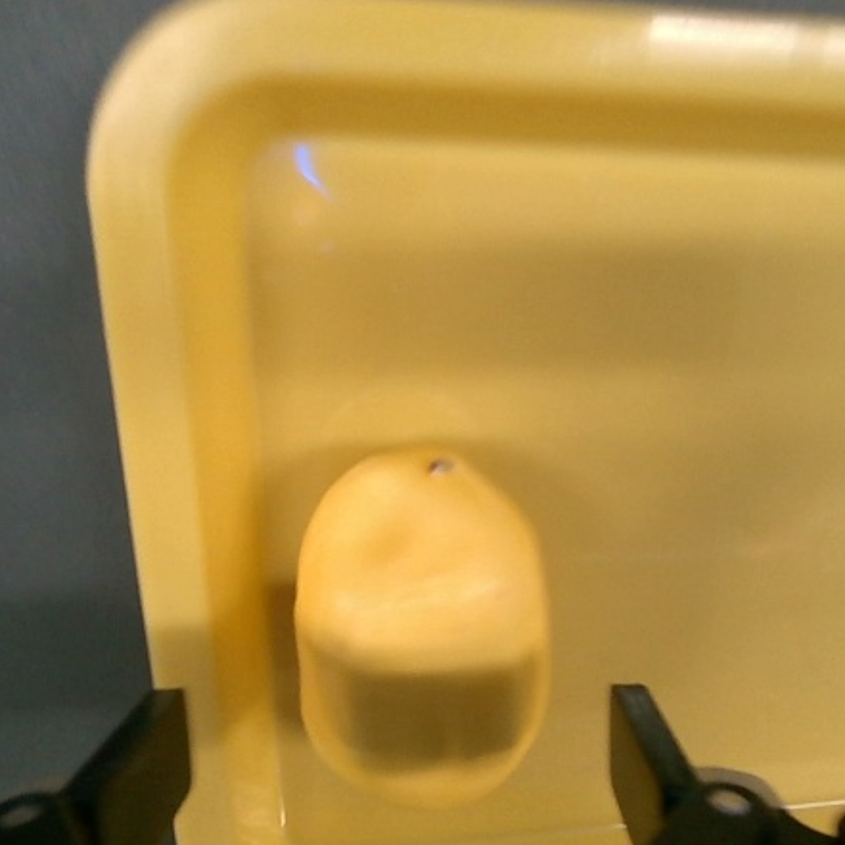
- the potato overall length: 9.0 cm
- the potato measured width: 6.1 cm
